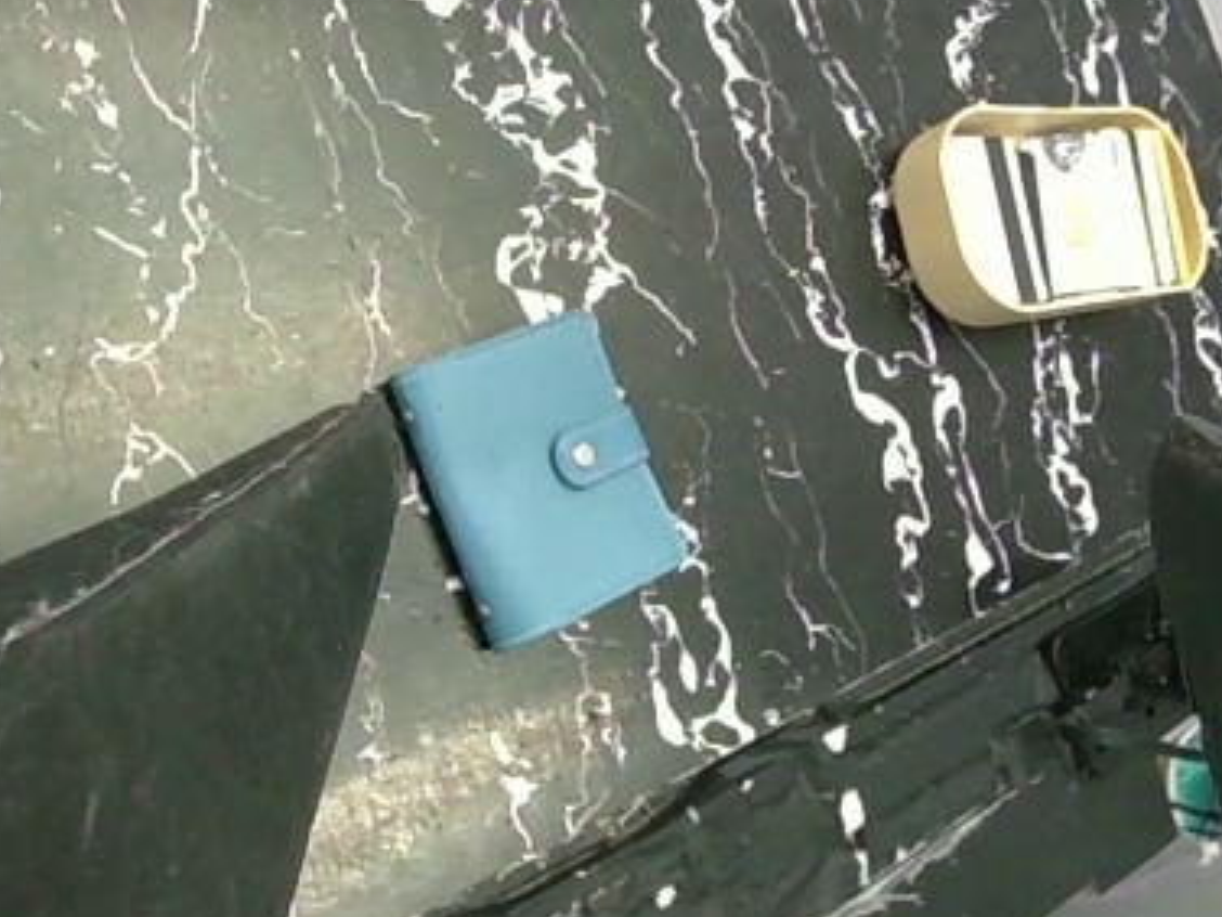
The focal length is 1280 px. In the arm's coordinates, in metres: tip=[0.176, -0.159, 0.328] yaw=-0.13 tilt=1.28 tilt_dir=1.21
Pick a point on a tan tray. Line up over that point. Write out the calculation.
Tan tray: pixel (947, 278)
Going straight down, the gripper lands at: (167, 599)
Error right in the image ≈ 0.307 m
Error up in the image ≈ 0.159 m
Image right, in the arm's axes = (cos(yaw), sin(yaw)) = (cos(-0.13), sin(-0.13)) = (0.992, -0.130)
Image up, in the arm's axes = (-sin(yaw), cos(yaw)) = (0.130, 0.992)
Move = error right × image right + error up × image up = 0.307 × (0.992, -0.130) + 0.159 × (0.130, 0.992) = (0.325, 0.118) m
New position = tip + move = (0.176, -0.159) + (0.325, 0.118) = (0.501, -0.041) m
Length of the move = √(0.325² + 0.118²) = 0.346 m
Lined up already (within 0.02 m)? 0.346 ≥ 0.02, so no
